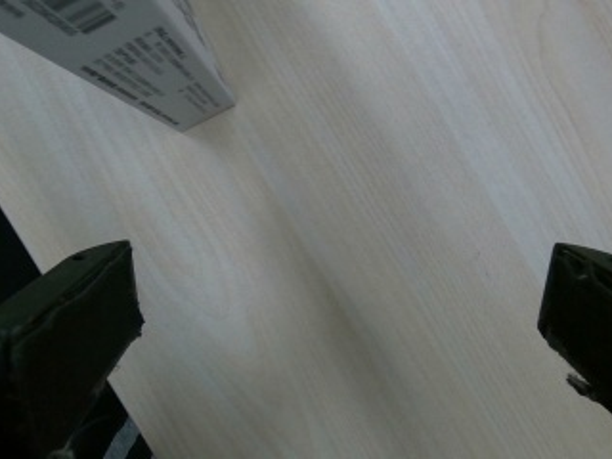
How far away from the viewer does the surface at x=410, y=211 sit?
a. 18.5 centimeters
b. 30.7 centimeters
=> a.
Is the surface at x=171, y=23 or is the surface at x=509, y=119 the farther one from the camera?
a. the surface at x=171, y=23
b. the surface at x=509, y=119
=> b.
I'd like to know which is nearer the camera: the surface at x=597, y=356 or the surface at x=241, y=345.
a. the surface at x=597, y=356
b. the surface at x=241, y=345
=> a.
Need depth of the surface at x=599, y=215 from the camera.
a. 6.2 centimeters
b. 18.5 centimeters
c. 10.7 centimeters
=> b.
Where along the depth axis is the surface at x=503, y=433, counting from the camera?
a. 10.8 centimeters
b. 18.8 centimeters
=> b.
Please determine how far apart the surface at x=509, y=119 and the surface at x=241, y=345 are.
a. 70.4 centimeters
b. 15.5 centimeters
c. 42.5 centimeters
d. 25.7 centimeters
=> b.
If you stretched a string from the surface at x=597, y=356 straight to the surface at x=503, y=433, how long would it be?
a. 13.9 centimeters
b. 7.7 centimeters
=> a.
